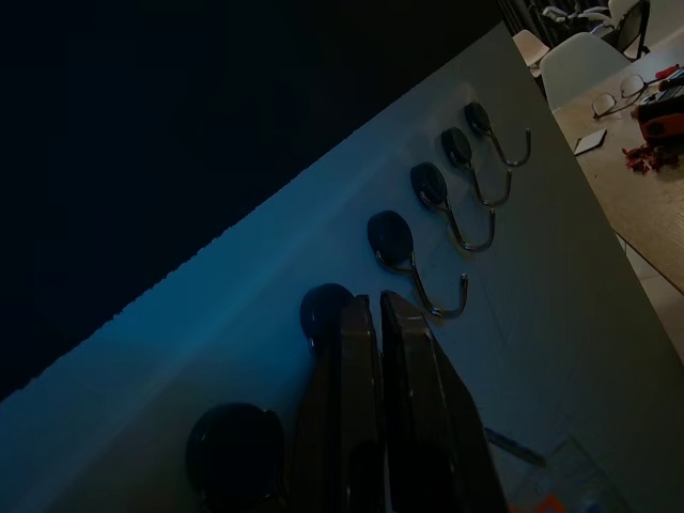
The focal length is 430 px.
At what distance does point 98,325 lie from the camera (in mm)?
84

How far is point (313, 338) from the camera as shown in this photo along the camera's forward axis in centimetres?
11.1

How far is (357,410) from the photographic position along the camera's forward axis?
7.1 cm

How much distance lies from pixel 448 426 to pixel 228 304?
0.06 meters

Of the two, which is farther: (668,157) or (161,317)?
(668,157)

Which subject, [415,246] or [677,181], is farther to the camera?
[677,181]

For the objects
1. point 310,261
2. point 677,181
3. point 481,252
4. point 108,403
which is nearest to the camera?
point 108,403

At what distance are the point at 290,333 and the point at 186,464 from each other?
3.8cm

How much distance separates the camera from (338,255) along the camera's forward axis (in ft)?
0.43

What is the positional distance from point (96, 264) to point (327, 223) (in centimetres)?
6.5

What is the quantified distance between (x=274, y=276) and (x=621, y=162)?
32.68 inches

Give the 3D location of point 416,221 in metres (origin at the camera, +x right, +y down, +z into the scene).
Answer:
(0.028, -0.013, 0.164)

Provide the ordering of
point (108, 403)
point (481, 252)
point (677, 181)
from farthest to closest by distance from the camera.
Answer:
point (677, 181) → point (481, 252) → point (108, 403)

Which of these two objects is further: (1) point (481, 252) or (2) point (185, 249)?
(1) point (481, 252)

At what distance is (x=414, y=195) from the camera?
16.9 cm

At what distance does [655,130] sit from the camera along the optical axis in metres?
0.68

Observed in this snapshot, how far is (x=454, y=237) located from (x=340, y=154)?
0.07 m

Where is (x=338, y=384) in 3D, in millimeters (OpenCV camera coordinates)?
(-1, 23, 76)

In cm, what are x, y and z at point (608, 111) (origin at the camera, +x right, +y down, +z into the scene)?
(56.6, -30.9, 89.7)

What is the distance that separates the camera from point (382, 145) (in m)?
0.17

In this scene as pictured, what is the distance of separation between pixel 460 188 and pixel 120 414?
6.35 inches

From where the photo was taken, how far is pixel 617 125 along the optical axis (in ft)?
2.75

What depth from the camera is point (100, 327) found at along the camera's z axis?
8.4 centimetres
